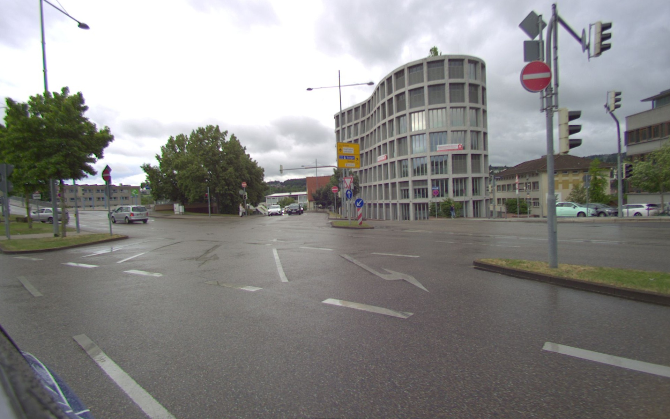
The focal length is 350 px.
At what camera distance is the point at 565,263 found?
23.9 feet

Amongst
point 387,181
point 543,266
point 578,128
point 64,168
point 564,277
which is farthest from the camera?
point 387,181

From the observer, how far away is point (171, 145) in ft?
165

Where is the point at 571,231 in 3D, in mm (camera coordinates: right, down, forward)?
(10924, 1029, 15767)

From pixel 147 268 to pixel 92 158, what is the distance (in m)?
10.8

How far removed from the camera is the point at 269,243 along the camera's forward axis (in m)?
14.0

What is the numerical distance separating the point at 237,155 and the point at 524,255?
4325 centimetres

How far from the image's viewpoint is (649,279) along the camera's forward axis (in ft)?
18.8

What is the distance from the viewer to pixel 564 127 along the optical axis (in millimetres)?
6759

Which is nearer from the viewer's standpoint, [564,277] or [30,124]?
[564,277]

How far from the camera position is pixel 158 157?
51201 millimetres

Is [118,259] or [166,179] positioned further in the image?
[166,179]

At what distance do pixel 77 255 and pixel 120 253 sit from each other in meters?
1.35

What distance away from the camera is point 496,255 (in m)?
9.64

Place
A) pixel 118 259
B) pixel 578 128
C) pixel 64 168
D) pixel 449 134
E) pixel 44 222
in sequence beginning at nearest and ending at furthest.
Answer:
1. pixel 578 128
2. pixel 118 259
3. pixel 64 168
4. pixel 44 222
5. pixel 449 134

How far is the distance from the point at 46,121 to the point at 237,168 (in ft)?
112

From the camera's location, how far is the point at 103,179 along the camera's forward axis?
17516mm

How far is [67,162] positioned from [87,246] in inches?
163

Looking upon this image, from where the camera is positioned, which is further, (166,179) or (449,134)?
(449,134)

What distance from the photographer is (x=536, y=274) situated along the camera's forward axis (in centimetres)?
665

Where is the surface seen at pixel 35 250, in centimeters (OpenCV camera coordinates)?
(-1089, 152, 1286)

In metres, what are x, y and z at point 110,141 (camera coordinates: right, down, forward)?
(-11.02, -3.27, 17.51)

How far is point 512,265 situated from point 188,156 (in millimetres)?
43602
